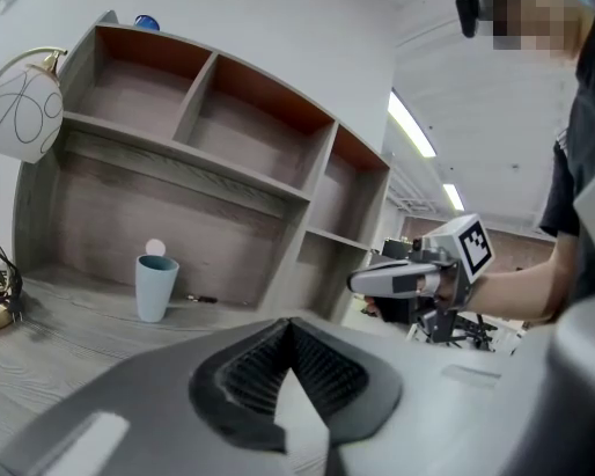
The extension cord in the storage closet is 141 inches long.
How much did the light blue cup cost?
I can't tell its price

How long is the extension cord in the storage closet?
141 inches

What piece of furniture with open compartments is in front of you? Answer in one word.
Shelf

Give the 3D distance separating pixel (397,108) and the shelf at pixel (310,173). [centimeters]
173.7

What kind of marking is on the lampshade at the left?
Dark, looping, curvy lines

